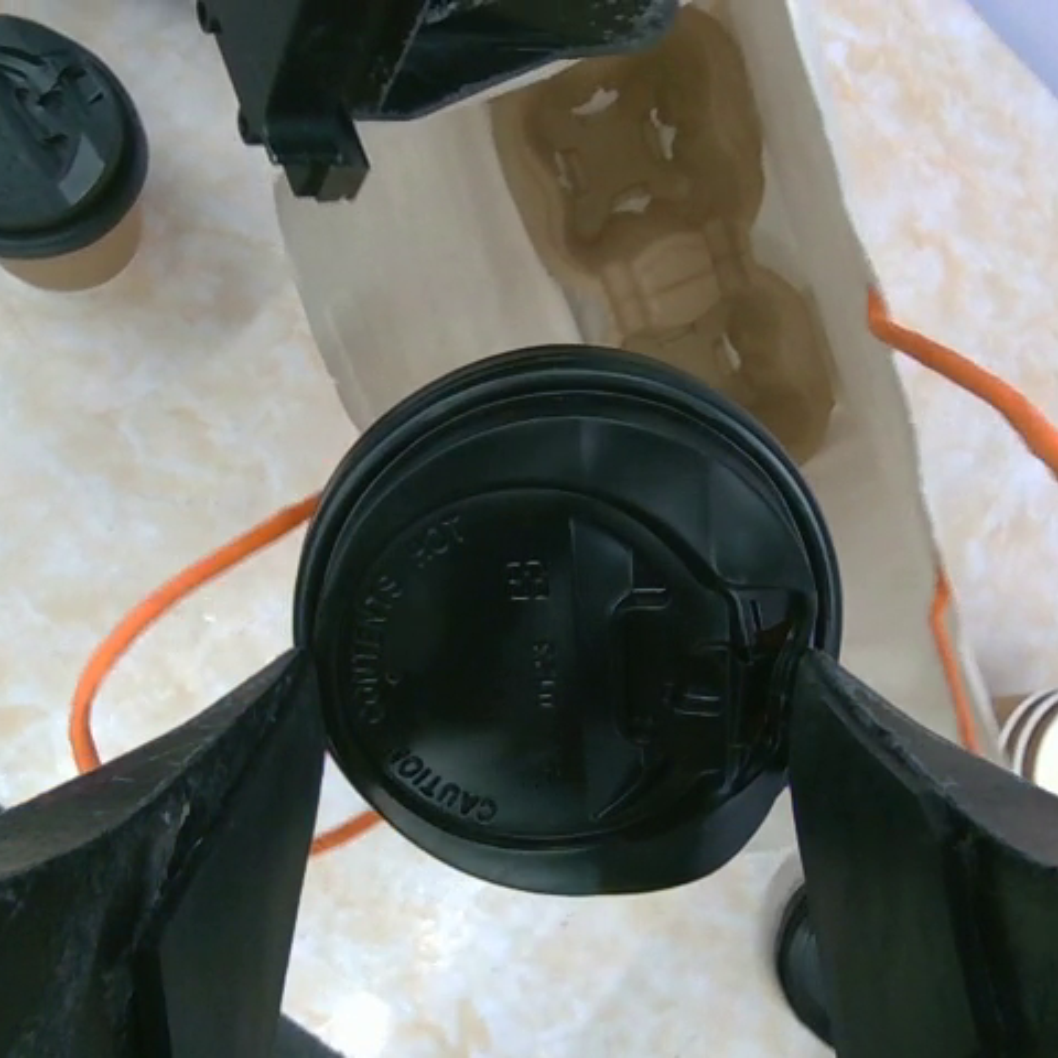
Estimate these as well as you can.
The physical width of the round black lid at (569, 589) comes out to 7.3cm.
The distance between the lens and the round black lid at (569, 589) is 13.8cm.
